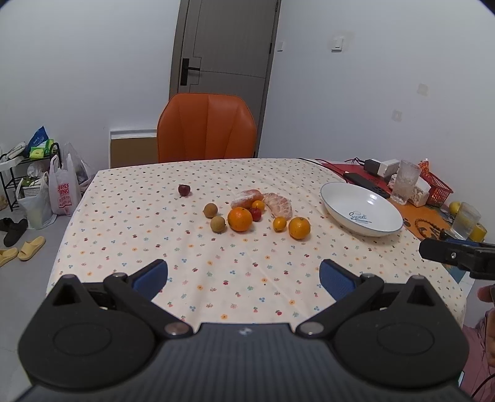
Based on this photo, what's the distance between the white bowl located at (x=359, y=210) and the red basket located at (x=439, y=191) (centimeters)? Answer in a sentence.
Measured in 3D, the distance from the white bowl located at (x=359, y=210) to the red basket located at (x=439, y=191) is 44.4 centimeters.
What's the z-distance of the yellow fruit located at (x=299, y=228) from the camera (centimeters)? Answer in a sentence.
The yellow fruit located at (x=299, y=228) lies at roughly 38.2 centimeters from the camera.
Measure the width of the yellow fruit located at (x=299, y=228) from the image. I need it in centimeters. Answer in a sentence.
The physical width of the yellow fruit located at (x=299, y=228) comes out to 3.9 centimeters.
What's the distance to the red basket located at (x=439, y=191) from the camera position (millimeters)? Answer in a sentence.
The red basket located at (x=439, y=191) lies at roughly 610 millimeters from the camera.
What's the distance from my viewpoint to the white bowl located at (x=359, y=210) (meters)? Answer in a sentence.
Seen from the camera, the white bowl located at (x=359, y=210) lies at a depth of 0.504 meters.
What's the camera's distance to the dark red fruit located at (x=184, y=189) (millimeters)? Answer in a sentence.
The dark red fruit located at (x=184, y=189) sits 465 millimeters from the camera.
